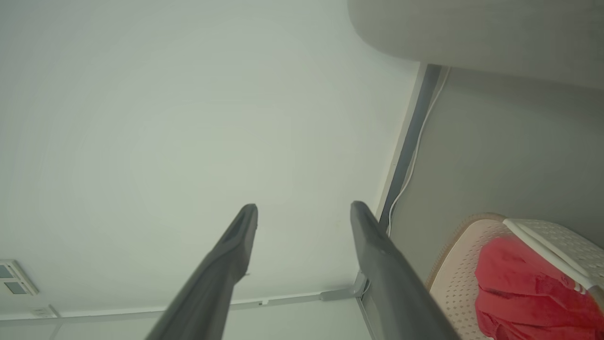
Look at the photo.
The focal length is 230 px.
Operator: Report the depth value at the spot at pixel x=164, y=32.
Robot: 50.0 cm
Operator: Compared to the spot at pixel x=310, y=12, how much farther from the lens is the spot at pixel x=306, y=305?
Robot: 50.3 cm
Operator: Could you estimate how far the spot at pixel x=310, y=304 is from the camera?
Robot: 104.9 cm
